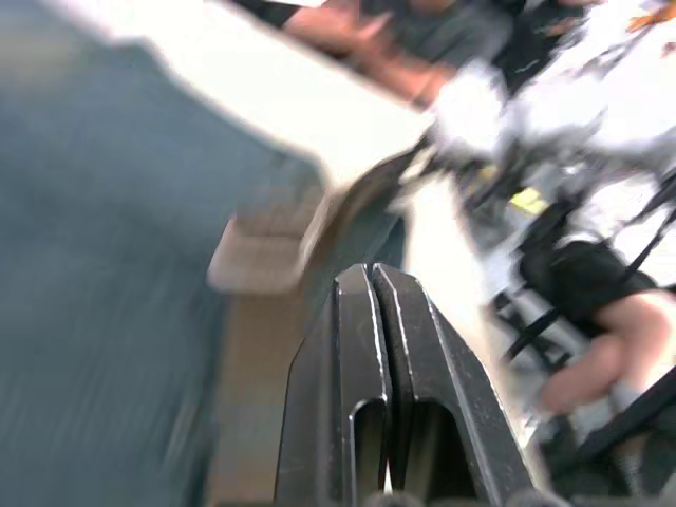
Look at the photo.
Prompt: Is the spot at (397, 343) nearer the camera than the spot at (306, 161) is?
a. Yes
b. No
Response: a

Prompt: how far the spot at (293, 162) from the spot at (397, 343)
a. 15.6 centimetres
b. 69.5 centimetres
c. 146.6 centimetres
d. 33.0 centimetres
Response: d

Prompt: Kindly provide the distance between the spot at (306, 161) and the spot at (153, 53).
a. 19.3 centimetres
b. 40.4 centimetres
Response: a

Prompt: Which is farther from the spot the photo was taken from, the spot at (490, 91) or the spot at (396, 386)?
a. the spot at (490, 91)
b. the spot at (396, 386)
Response: a

Prompt: Please tell me the depth of the spot at (512, 161) as seen from the camera.
a. 56.6 centimetres
b. 37.6 centimetres
Response: b

